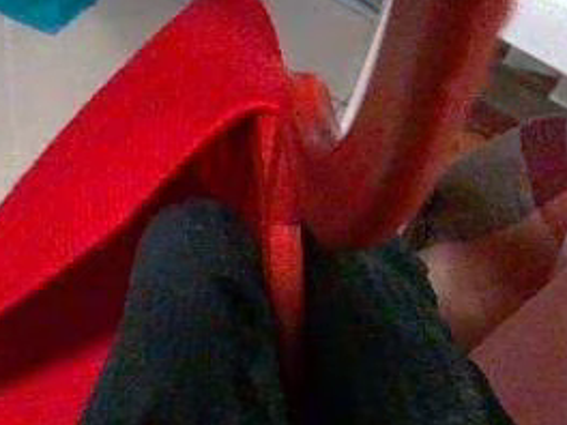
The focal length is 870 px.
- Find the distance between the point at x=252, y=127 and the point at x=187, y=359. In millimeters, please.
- 28 mm
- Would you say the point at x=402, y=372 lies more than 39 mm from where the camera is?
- Yes
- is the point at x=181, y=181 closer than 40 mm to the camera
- No
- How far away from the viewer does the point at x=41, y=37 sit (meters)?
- 1.129 m
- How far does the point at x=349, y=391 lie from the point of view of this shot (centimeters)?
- 6.5 cm
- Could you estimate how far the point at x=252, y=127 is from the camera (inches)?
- 3.3 in
